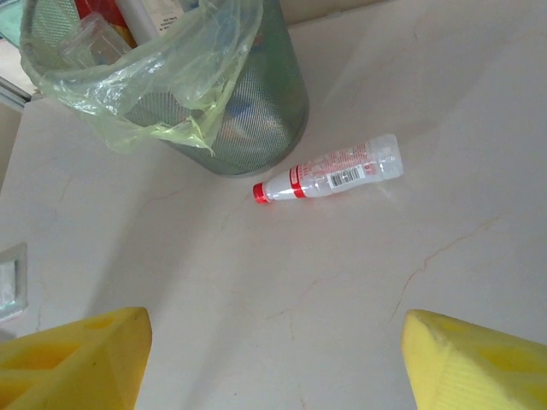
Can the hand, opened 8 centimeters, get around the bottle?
Yep.
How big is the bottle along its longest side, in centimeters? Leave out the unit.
20.2
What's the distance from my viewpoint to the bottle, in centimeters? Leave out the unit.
42.6
